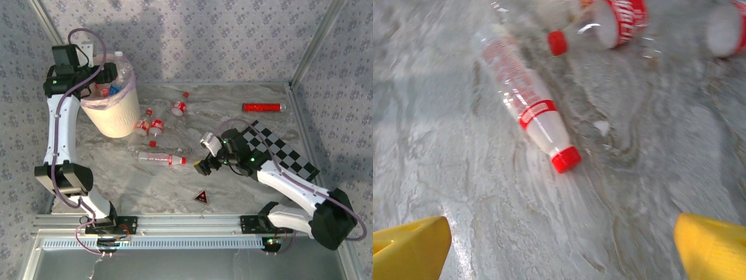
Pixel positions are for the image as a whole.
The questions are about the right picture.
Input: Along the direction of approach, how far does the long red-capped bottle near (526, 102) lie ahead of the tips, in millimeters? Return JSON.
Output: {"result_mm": 168}
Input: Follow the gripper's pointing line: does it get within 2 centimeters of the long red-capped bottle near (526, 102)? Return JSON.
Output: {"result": false}
